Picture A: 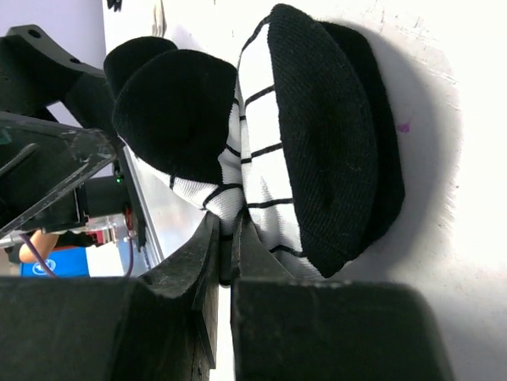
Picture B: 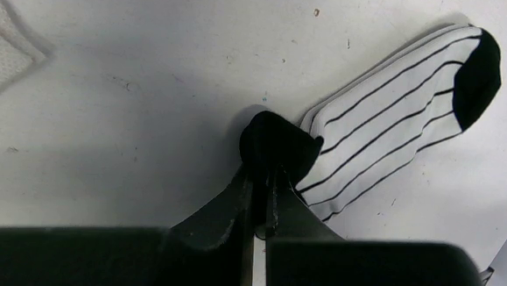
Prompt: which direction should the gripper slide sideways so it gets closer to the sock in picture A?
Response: left

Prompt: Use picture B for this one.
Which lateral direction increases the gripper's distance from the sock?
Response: left

